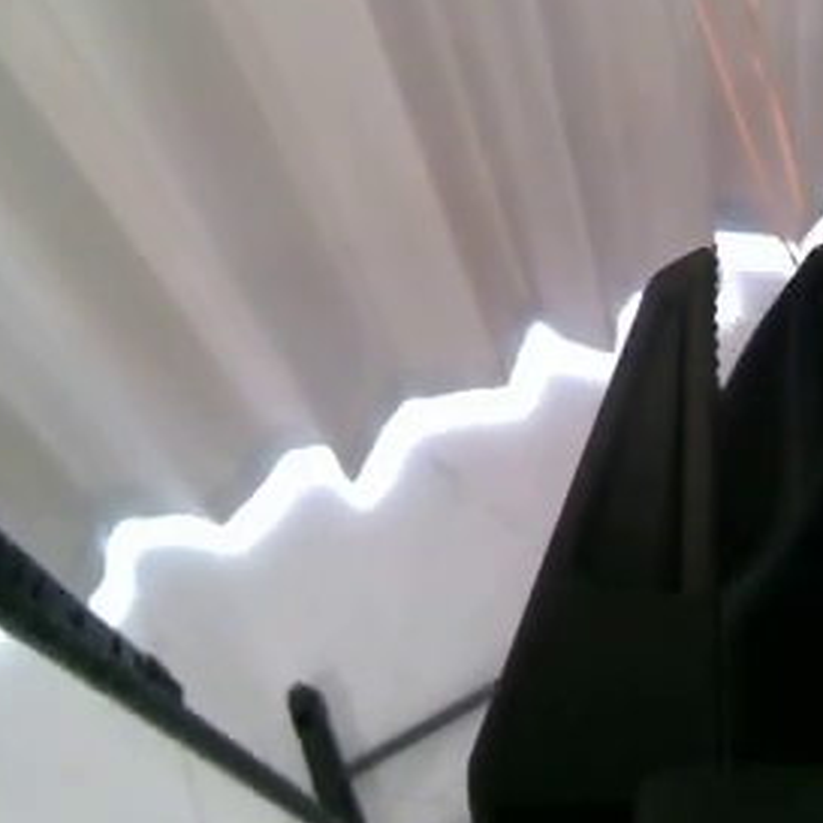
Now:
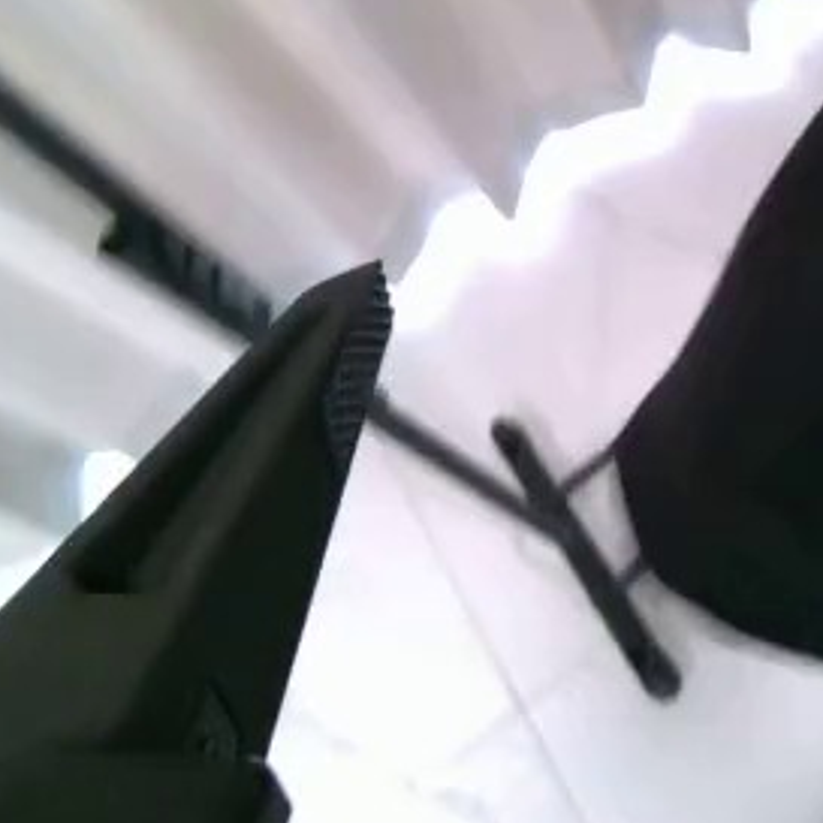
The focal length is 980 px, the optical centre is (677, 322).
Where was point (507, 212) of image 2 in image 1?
[351, 471]
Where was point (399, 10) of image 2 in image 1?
[286, 280]
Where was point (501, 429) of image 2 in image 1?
[298, 697]
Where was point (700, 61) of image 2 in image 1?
[567, 354]
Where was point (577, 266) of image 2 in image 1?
[411, 531]
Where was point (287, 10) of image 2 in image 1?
[176, 267]
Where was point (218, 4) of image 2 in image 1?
[108, 255]
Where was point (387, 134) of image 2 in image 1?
[248, 382]
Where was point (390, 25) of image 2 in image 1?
[274, 292]
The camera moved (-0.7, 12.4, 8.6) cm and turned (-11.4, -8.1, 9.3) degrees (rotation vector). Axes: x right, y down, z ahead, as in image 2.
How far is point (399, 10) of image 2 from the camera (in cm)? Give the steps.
In image 1: (286, 280)
Lens distortion: small
Without the rotation = (286, 280) rotated by (11.4, 8.1, -9.3) degrees = (415, 140)
Disparity in y = 140 - 10 = 130 px
Pixels from centre = 140 - 322 = -182 px
Depth = (focal length · move down - pixels from centre · move ahead) / disparity = (980 · 12.4 - (-182) · 8.6) / 130 = (12152 - (-1565.2)) / 130 = 13717.2 / 130 = 105.5 cm
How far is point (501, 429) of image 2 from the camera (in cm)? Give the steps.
In image 1: (298, 697)
Lens distortion: small
Without the rotation = (298, 697) rotated by (11.4, 8.1, -9.3) degrees = (510, 517)
Disparity in y = 517 - 429 = 88 px
Pixels from centre = 517 - 322 = 195 px
Depth = (focal length · move down - pixels from centre · move ahead) / disparity = (980 · 12.4 - 195 · 8.6) / 88 = (12152 - 1677) / 88 = 10475 / 88 = 119.0 cm
